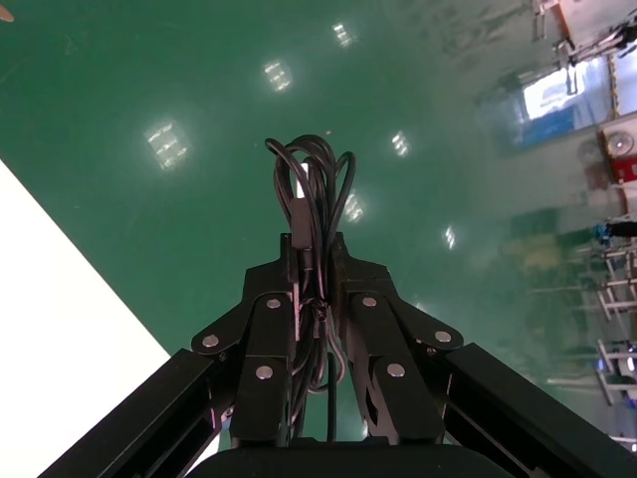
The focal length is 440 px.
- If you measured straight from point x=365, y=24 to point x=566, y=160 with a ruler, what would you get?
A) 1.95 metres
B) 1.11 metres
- A
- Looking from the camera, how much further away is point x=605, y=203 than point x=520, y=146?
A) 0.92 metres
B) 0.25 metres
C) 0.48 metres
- A
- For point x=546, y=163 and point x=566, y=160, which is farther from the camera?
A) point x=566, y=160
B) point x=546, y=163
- A
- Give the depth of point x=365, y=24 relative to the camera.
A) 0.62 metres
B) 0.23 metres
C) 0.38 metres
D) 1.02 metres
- D
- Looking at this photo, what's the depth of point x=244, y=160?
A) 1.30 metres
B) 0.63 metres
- B
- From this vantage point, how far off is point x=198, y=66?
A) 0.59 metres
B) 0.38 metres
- A
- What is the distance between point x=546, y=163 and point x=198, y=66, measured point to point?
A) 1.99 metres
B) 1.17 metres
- A
